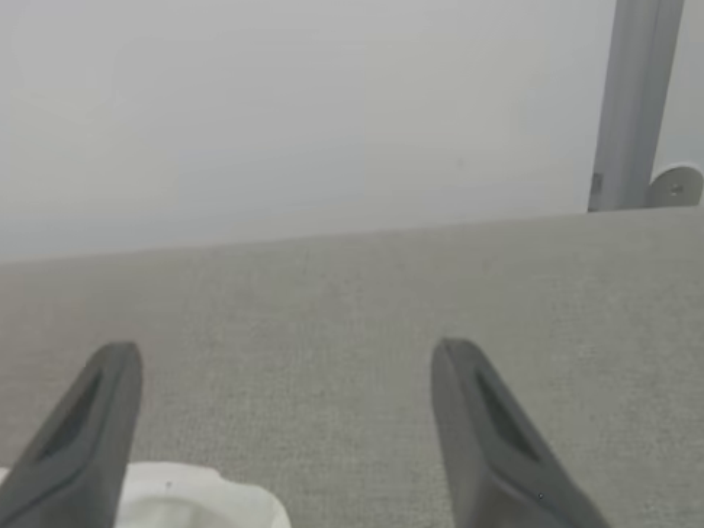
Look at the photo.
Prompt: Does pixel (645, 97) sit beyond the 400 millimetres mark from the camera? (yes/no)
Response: yes

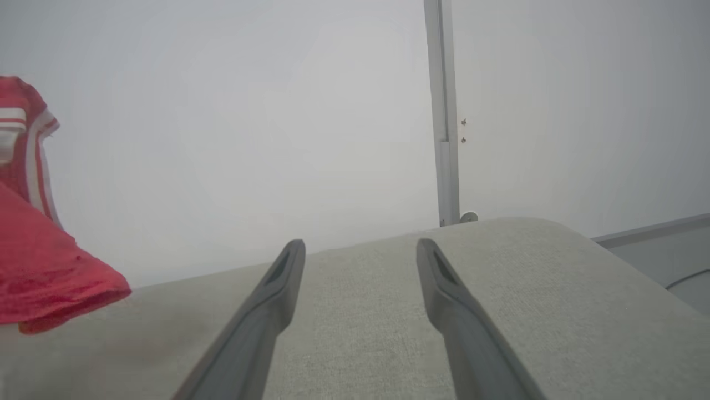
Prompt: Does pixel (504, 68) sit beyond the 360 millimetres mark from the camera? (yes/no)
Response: yes

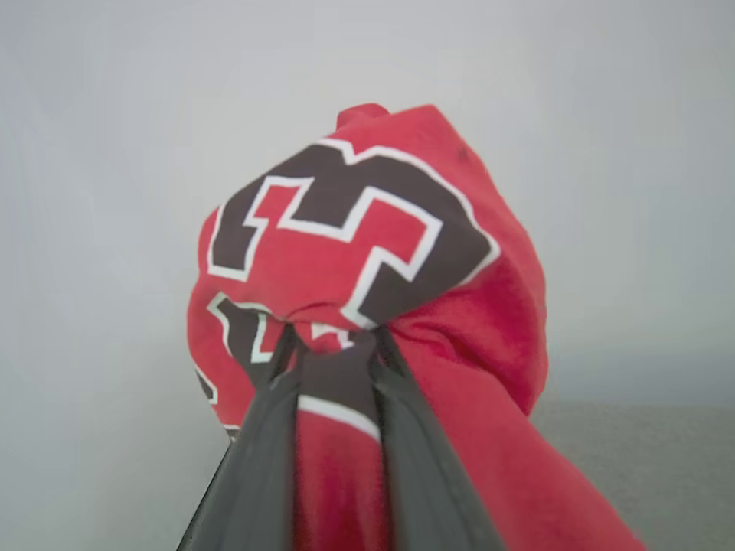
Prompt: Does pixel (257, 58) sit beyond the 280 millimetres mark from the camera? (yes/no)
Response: yes

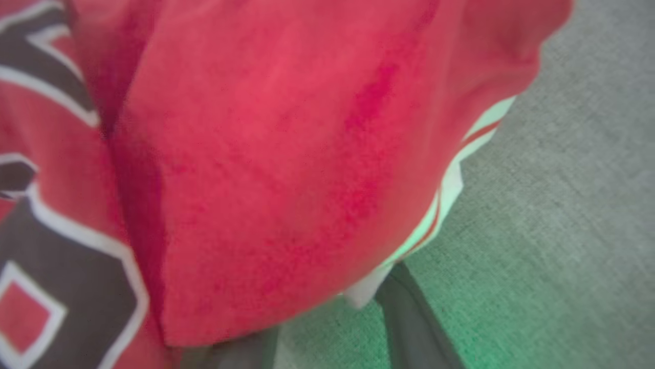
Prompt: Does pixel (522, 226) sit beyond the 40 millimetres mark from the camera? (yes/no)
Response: yes

